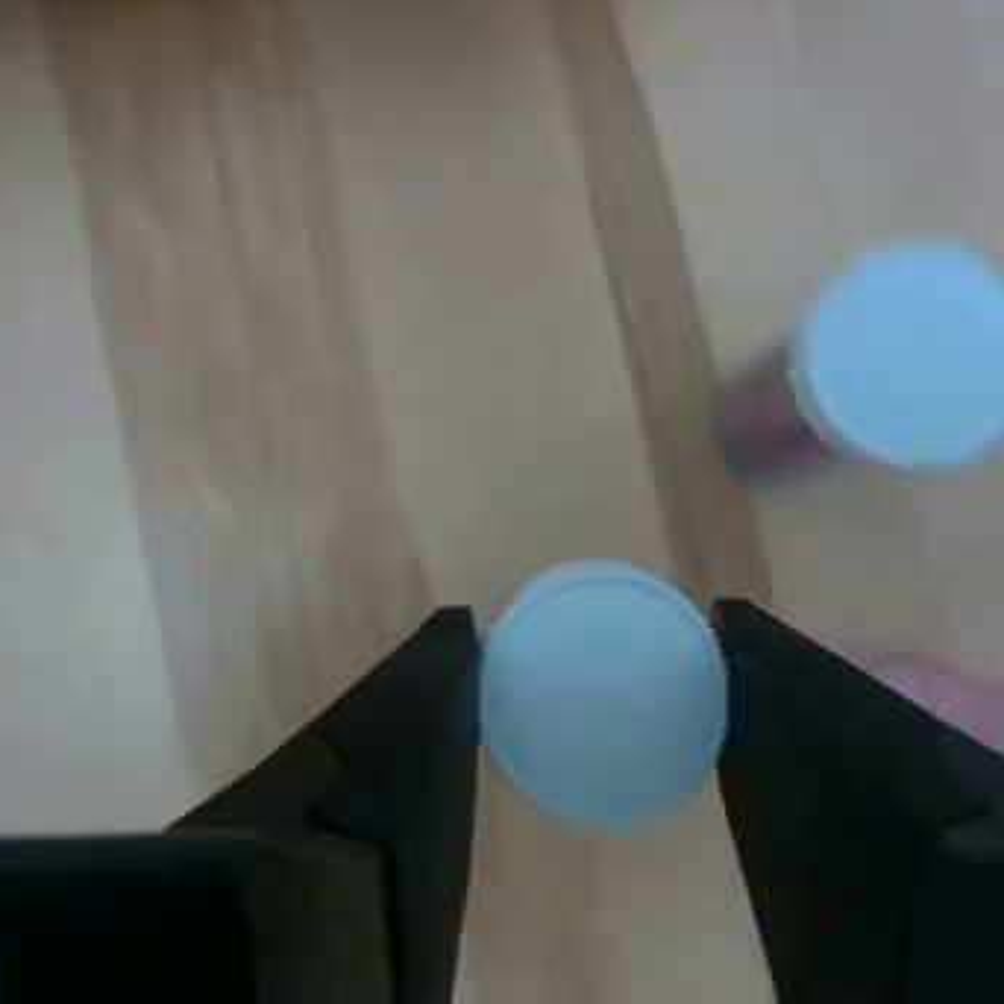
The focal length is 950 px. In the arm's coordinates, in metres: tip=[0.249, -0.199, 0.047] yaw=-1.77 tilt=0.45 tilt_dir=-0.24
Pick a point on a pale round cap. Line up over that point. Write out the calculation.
Pale round cap: pixel (603, 664)
Spot straight below the gripper: (586, 651)
Offset right in the image: about 0.000 m
Offset up in the image: about 0.000 m
Image right, in the arm's axes = (cos(yaw), sin(yaw)) = (cos(-1.77), sin(-1.77)) = (-0.198, -0.980)
Image up, in the arm's axes = (-sin(yaw), cos(yaw)) = (0.980, -0.198)
Move = offset right * image right + offset up * image up = 0.000 * (-0.198, -0.980) + 0.000 * (0.980, -0.198) = (0.000, 0.000) m
Goal = tip + move = (0.249, -0.199) + (0.000, 0.000) = (0.249, -0.199) m
Distance to move = sqrt(0.000^2 + 0.000^2) = 0.000 m
Lined up before the move (within 0.02 m)? 0.000 < 0.02, so yes
